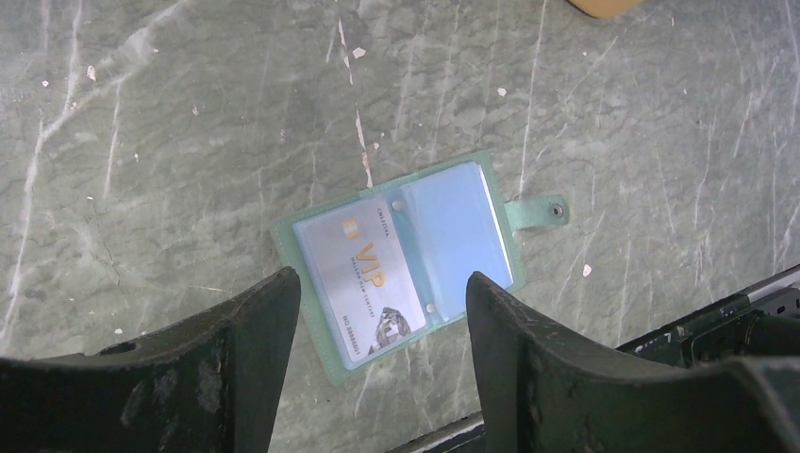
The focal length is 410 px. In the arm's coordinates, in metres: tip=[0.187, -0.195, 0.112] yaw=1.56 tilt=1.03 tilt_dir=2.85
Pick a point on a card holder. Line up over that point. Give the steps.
Card holder: pixel (384, 249)
Where the gripper would land: (318, 269)
Gap right in the image ≈ 0.041 m
Gap up in the image ≈ 0.012 m
Image right, in the arm's axes = (cos(yaw), sin(yaw)) = (cos(1.56), sin(1.56)) = (0.011, 1.000)
Image up, in the arm's axes = (-sin(yaw), cos(yaw)) = (-1.000, 0.011)
Move = gap right × image right + gap up × image up = 0.041 × (0.011, 1.000) + 0.012 × (-1.000, 0.011) = (-0.012, 0.041) m
New position = tip + move = (0.187, -0.195) + (-0.012, 0.041) = (0.175, -0.154) m
Length of the move = √((-0.012)² + 0.041²) = 0.043 m
Lined up already (within 0.02 m)? 0.043 ≥ 0.02, so no
